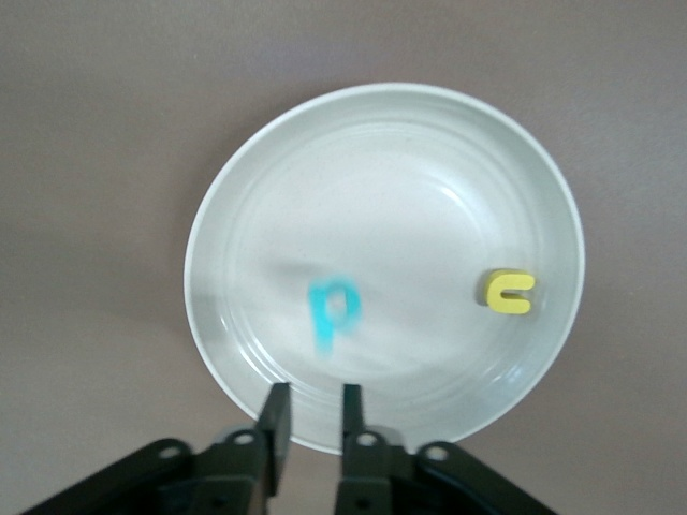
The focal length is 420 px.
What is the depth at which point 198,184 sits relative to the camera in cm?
21.0

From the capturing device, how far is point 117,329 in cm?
23.3

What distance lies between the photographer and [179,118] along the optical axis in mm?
199

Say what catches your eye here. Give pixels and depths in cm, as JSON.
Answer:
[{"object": "beige plate", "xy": [376, 92], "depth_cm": 17.8}]

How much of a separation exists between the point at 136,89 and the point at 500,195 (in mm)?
184

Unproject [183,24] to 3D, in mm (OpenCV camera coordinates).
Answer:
(-74, -107, 187)

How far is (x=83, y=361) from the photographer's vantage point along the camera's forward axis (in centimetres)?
23.8

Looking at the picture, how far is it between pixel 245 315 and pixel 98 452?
0.14 m

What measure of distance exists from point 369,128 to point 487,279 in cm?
10.3

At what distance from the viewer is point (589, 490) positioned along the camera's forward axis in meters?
0.29

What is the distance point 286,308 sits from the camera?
22.7 cm

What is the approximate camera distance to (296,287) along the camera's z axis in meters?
0.22

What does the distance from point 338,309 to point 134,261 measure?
11.2cm

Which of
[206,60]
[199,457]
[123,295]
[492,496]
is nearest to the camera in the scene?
[492,496]

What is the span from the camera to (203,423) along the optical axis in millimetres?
255

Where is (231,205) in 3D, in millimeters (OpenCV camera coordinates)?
(-55, -26, 197)

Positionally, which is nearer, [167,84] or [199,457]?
[199,457]

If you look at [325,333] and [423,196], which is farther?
[325,333]
